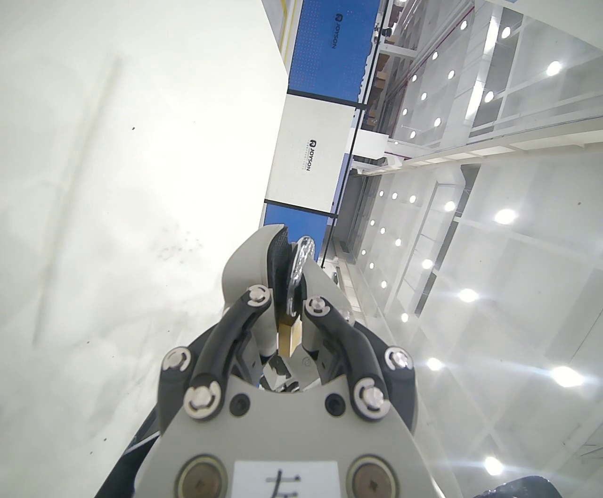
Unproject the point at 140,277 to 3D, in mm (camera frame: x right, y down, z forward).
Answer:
(-150, 27, 218)

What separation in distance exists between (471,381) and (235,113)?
988.8 cm

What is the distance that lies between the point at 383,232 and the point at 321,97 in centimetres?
1008.9

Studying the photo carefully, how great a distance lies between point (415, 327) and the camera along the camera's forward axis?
920.0 cm

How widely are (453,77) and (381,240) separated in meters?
7.57

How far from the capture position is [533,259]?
20.001ft

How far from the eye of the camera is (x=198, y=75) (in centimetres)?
21.9

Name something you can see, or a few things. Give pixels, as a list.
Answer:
- silver key [300,260]

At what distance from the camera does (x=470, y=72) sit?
7.82 metres

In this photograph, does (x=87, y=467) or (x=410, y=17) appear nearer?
(x=87, y=467)

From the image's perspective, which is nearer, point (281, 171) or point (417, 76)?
point (281, 171)

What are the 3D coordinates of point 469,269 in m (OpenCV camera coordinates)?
(6.533, 0.708, 8.085)

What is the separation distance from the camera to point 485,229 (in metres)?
7.74

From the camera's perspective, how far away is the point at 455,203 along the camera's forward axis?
29.689 feet

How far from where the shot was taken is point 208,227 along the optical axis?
1.124 ft

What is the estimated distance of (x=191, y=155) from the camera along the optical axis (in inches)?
9.81

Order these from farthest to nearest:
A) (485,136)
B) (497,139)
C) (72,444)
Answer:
1. (485,136)
2. (497,139)
3. (72,444)

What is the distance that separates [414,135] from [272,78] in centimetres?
1301.9
